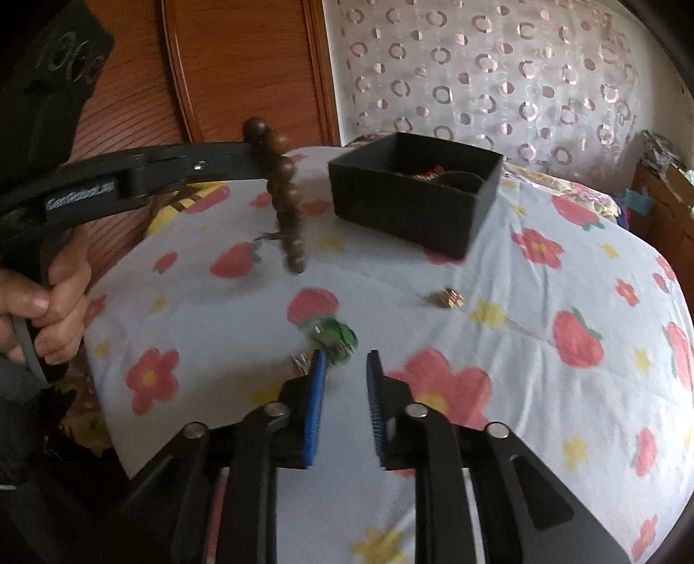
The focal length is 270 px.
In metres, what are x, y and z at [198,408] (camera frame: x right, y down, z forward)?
(-0.087, 0.068, 0.129)

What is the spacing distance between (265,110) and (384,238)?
3.183 feet

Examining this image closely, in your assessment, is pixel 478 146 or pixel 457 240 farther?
pixel 478 146

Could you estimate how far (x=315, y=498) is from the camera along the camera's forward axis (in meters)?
0.09

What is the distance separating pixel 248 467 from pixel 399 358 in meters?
0.11

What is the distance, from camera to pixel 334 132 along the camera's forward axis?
124.9 cm

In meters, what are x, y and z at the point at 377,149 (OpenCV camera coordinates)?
(0.033, -0.151, 0.251)

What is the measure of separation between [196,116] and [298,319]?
84.8 centimetres

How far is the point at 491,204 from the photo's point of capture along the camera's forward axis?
227mm

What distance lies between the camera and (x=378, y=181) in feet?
0.62

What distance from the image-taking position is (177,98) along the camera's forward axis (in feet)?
1.77

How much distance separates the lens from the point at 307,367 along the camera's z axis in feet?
0.47

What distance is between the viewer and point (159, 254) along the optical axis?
25.3cm

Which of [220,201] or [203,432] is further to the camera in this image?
[220,201]

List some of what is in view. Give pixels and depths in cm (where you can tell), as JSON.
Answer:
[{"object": "flowered sheet", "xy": [542, 330], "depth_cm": 13.8}, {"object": "wooden headboard", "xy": [243, 65]}]

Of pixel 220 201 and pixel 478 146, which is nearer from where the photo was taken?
pixel 220 201

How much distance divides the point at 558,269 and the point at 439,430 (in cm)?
19.5

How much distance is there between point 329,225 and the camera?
0.792 feet
